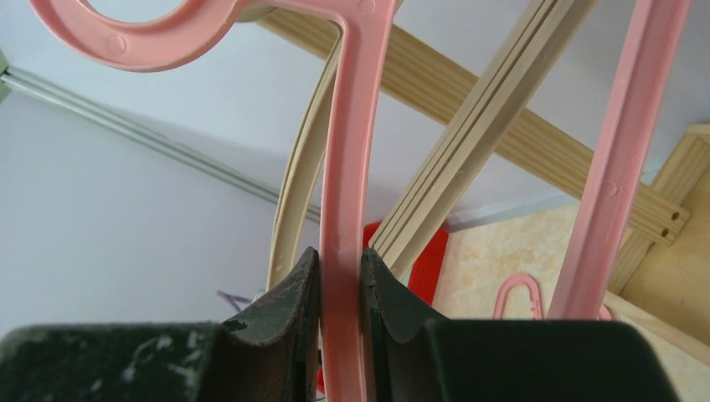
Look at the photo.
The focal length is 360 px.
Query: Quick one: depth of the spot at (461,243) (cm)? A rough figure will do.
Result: around 77 centimeters
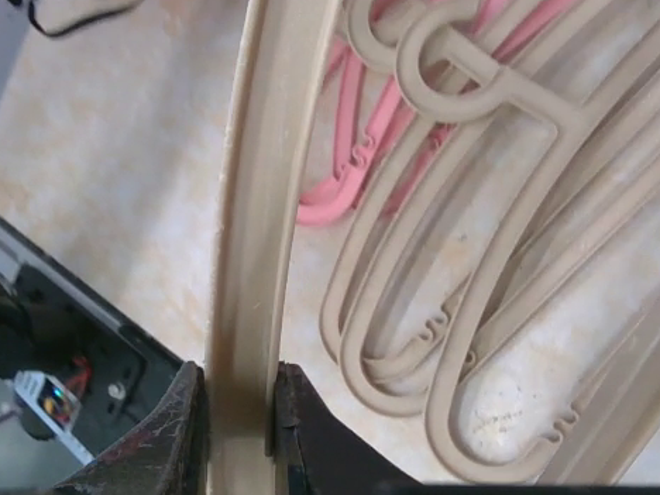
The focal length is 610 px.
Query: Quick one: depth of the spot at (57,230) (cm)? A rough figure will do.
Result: around 59 centimeters
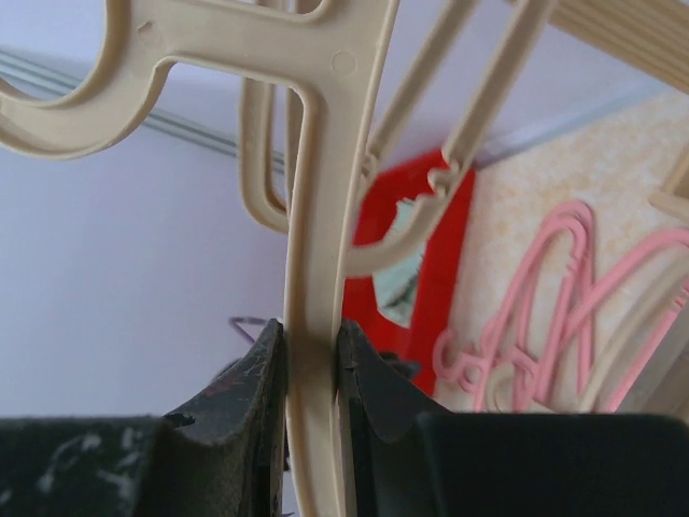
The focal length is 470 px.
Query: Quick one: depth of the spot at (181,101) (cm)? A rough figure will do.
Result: around 82 centimeters
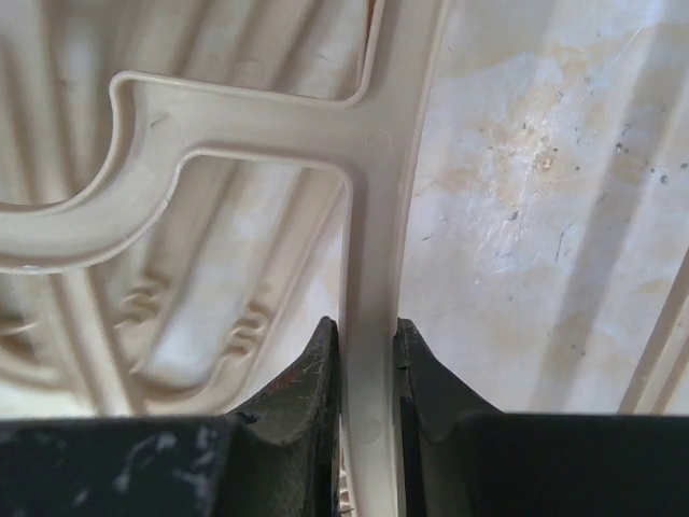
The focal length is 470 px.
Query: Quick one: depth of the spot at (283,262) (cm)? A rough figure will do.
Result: around 19 centimeters
